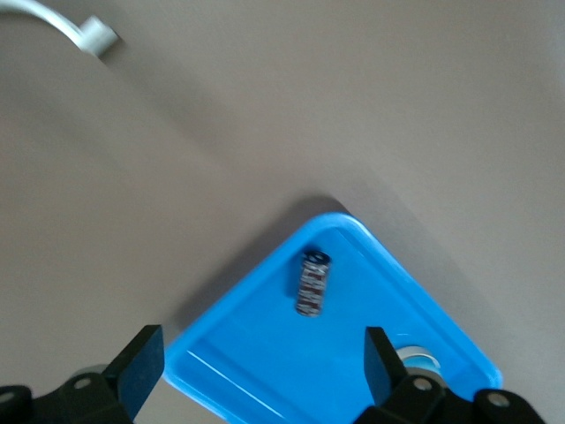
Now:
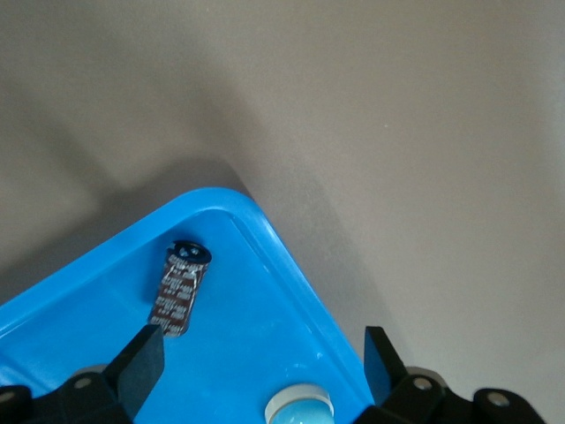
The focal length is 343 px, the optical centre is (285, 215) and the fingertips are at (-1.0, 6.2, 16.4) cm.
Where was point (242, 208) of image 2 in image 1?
[346, 222]
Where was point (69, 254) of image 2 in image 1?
[240, 273]
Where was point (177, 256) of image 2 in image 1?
[309, 261]
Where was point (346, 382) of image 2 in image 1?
[445, 343]
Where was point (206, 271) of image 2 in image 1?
[329, 269]
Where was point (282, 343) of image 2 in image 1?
[389, 315]
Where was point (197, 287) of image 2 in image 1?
[325, 280]
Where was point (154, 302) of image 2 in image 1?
[298, 294]
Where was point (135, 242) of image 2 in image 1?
[280, 258]
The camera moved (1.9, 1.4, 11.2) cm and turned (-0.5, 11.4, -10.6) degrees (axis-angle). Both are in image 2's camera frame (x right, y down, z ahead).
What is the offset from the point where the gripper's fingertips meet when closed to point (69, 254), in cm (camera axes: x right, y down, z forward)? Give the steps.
Match in image 1: (240, 273)
Lens distortion: small
With the camera's turn undone = (240, 273) rotated by (0.5, -11.4, 10.6) degrees = (158, 257)
Shift in x = 158 - 69 = 89 px
Pixels from centre = 158 - 285 = -127 px
Depth = (focal length * move right - pixels from centre * move ahead) / shift = (343 * 1.9 - (-127) * 11.2) / 89 = (651.7 - (-1422.4)) / 89 = 2074.1 / 89 = 23.3 cm
Right of the camera = (x - centre x) * depth / focal length = (69 - 285) * 23.3 / 343 = -14.7 cm
Down from the camera = (y - centre y) * depth / focal length = (254 - 215) * 23.3 / 343 = 2.6 cm
From the fingertips = (right, down, depth) - fingertips = (-14.7, 2.6, 23.3) - (-1.0, 6.2, 16.4) = (-13.7, -3.6, 6.9) cm
Between the fingers? no
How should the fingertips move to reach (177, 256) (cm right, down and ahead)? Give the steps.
Match in image 1: (309, 261)
Lens distortion: small
With the camera's turn undone = (309, 261) rotated by (0.5, -11.4, 10.6) degrees = (232, 256)
Shift in x = 232 - 177 = 55 px
Pixels from centre = 232 - 285 = -53 px
Depth = (focal length * move right - pixels from centre * move ahead) / shift = (343 * 1.9 - (-53) * 11.2) / 55 = (651.7 - (-593.6)) / 55 = 1245.3 / 55 = 22.6 cm
Right of the camera = (x - centre x) * depth / focal length = (177 - 285) * 22.6 / 343 = -7.1 cm
Down from the camera = (y - centre y) * depth / focal length = (256 - 215) * 22.6 / 343 = 2.7 cm
From the fingertips = (right, down, depth) - fingertips = (-7.1, 2.7, 22.6) - (-1.0, 6.2, 16.4) = (-6.1, -3.5, 6.2) cm
Between the fingers? no
